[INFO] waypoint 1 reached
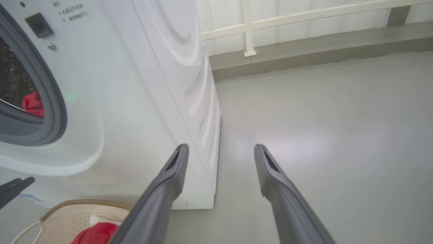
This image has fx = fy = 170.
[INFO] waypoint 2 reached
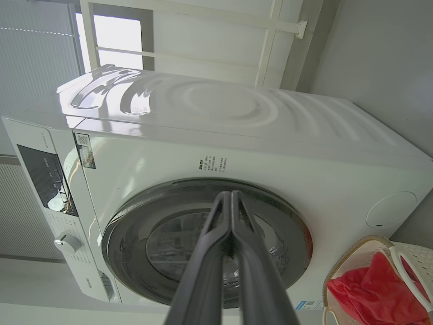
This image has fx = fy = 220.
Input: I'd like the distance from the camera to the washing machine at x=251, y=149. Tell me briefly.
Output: Close to 37.0 centimetres.
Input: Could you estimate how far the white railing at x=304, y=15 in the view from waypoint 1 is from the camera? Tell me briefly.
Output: 82.6 centimetres.
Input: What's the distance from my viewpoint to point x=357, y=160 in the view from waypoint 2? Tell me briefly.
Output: Estimated at 38.1 centimetres.
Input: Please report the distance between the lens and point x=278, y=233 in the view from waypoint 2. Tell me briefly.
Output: I'd estimate 45.3 centimetres.
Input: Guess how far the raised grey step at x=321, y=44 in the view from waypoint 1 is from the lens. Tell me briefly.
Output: Looks like 88.8 centimetres.
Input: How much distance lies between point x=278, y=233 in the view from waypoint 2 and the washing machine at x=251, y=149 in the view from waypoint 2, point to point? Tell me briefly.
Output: They're about 19.9 centimetres apart.
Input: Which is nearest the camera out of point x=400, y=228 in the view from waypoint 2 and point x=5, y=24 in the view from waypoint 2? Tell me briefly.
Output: Point x=400, y=228 in the view from waypoint 2 is the nearer one.
